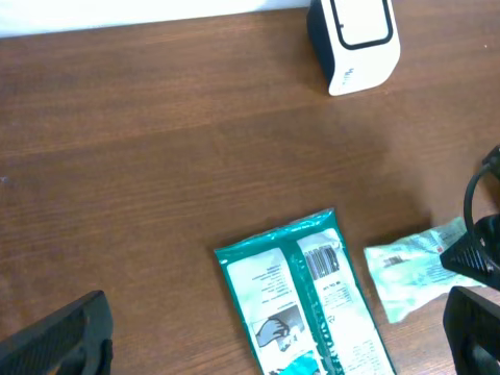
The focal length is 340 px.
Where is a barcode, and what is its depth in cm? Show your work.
Pixel: (322, 256)
Endpoints: (308, 267), (336, 256)
Apparent size = sqrt((336 - 308)^2 + (267 - 256)^2) = 30 px
True size ≈ 3.5 cm
Distance = focal length * true size / apparent size = 340 * 3.5 / 30 = 39.7 cm
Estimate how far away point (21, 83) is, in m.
0.375
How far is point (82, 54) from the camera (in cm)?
39.7
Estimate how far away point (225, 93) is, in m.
0.418
